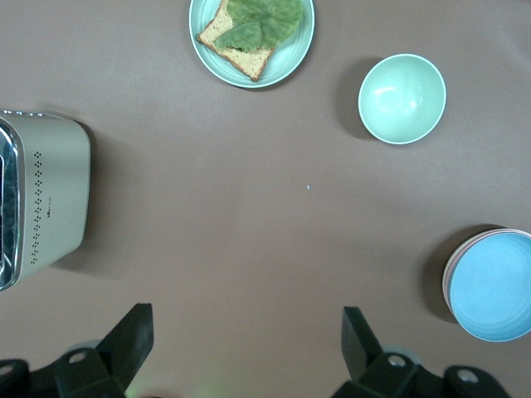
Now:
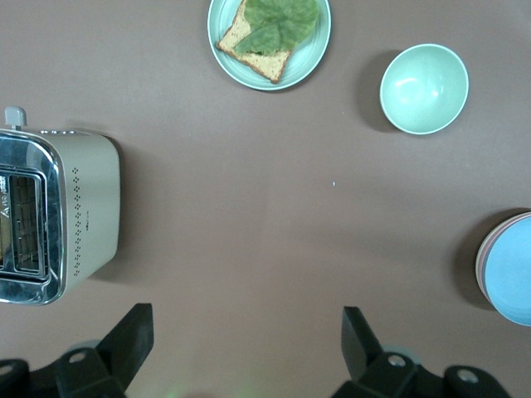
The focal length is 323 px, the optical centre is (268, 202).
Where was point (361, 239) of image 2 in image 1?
[332, 244]
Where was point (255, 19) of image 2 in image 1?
[237, 14]
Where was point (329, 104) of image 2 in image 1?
[308, 107]
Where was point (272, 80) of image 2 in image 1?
[252, 77]
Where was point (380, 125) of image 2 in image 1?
[358, 132]
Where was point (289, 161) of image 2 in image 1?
[264, 161]
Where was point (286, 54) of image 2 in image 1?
[267, 52]
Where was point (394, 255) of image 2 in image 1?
[364, 263]
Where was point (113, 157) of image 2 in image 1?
[83, 143]
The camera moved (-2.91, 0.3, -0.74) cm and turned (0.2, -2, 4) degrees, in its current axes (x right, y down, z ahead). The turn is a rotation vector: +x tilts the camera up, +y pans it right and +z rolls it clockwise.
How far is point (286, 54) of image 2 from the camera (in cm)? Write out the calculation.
Same point in image 1: (267, 52)
Lens distortion: small
Corrected for the turn = (267, 52) rotated by (-0.2, 2, -4) degrees = (268, 53)
Disparity in x = 268 - 286 = -18 px
Pixels from centre = 268 - 268 = 0 px
Depth = (focal length * move right - pixels from centre * move ahead) / disparity = (323 * (-2.91) - 0 * (-0.74)) / (-18) = (-939.93 - 0) / (-18) = -939.93 / (-18) = 52.2 cm
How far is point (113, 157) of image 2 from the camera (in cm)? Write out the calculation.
Same point in image 1: (83, 143)
Lens distortion: small
Corrected for the turn = (83, 143) rotated by (-0.2, 2, -4) degrees = (94, 158)
Disparity in x = 94 - 113 = -19 px
Pixels from centre = 94 - 268 = -174 px
Depth = (focal length * move right - pixels from centre * move ahead) / disparity = (323 * (-2.91) - (-174) * (-0.74)) / (-19) = (-939.93 - 128.76) / (-19) = -1068.69 / (-19) = 56.2 cm
